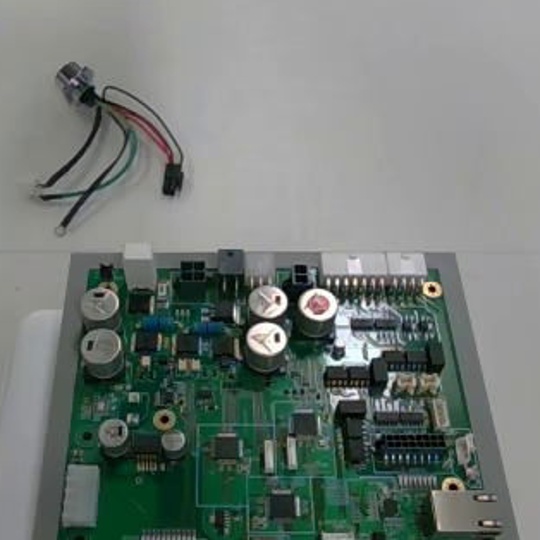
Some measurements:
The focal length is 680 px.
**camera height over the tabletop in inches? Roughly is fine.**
16 inches

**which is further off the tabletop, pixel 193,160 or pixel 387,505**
pixel 387,505

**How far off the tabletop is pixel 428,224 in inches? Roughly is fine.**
0 inches

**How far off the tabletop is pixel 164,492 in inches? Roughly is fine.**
6 inches

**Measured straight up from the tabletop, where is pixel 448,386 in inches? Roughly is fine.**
6 inches

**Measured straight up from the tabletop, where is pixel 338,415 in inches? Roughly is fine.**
6 inches

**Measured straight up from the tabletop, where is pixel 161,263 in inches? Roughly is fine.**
6 inches

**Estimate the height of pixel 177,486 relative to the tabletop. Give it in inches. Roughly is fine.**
6 inches

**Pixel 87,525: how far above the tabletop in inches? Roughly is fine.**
6 inches

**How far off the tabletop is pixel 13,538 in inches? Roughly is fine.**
4 inches

